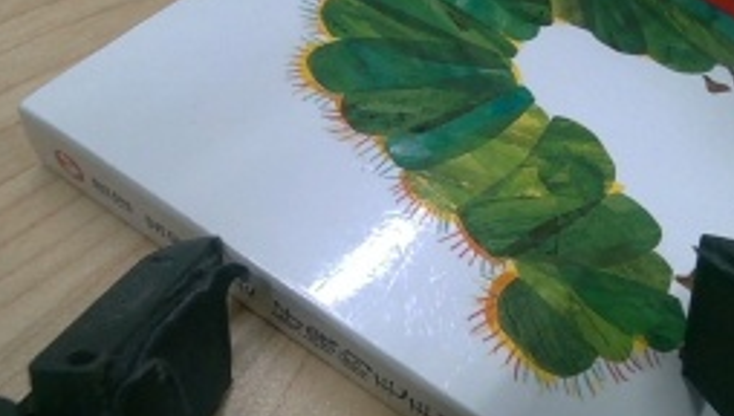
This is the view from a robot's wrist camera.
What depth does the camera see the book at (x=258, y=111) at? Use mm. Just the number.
105

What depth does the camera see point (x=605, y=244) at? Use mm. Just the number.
101

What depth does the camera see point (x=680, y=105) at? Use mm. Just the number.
137

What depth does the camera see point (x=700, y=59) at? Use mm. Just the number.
154

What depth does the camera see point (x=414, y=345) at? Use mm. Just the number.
86

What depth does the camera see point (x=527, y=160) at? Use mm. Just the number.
110

